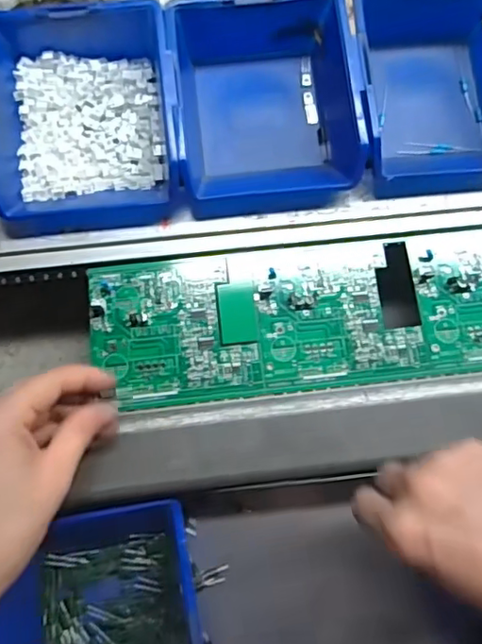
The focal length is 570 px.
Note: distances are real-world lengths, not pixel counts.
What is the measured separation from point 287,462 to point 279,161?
205mm

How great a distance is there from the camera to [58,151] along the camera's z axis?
0.39 meters

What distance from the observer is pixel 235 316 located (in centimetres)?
38.7

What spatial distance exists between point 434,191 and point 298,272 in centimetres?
11.2

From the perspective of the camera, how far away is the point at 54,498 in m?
0.30

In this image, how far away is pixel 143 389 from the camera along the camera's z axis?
379mm

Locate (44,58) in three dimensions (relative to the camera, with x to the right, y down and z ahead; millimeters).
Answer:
(-135, -181, 375)

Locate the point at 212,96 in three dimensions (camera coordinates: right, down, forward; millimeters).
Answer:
(-21, -165, 402)

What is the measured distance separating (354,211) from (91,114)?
19.7cm

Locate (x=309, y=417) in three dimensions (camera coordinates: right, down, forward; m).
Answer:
(0.043, 0.057, 0.366)

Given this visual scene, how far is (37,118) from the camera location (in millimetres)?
382

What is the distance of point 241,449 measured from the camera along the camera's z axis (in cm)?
36.1

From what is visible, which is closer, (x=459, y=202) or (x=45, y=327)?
(x=459, y=202)

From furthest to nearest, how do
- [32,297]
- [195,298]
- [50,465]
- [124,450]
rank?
1. [32,297]
2. [195,298]
3. [124,450]
4. [50,465]

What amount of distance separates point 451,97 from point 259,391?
0.853 feet

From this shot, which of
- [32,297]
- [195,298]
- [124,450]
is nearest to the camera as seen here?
[124,450]

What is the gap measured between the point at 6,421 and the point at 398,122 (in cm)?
32.5

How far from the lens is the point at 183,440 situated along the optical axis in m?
0.36

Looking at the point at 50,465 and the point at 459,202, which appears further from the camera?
the point at 459,202

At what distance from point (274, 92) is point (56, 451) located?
0.28 m

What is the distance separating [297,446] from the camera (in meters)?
0.36

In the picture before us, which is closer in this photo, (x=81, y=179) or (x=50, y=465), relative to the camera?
(x=50, y=465)

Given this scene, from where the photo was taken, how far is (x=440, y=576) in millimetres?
276
